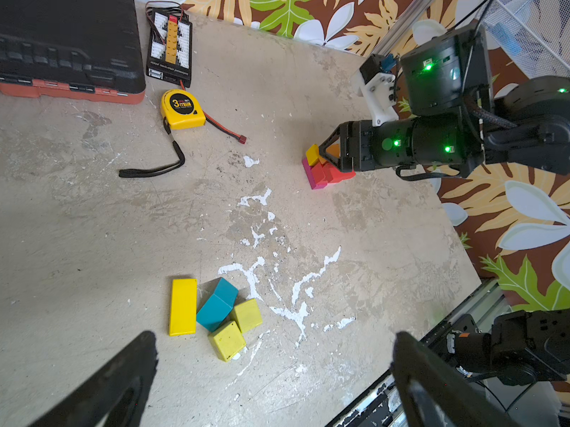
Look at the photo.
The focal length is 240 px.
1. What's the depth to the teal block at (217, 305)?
roughly 28.8 cm
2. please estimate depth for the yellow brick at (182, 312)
roughly 27.4 cm
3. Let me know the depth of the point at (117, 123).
roughly 32.4 cm
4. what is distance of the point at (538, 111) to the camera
roughly 21.3 cm
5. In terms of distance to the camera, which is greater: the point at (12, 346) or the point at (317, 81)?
the point at (317, 81)
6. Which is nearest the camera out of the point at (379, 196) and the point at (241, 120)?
the point at (241, 120)
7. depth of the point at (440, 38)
roughly 23.8 cm
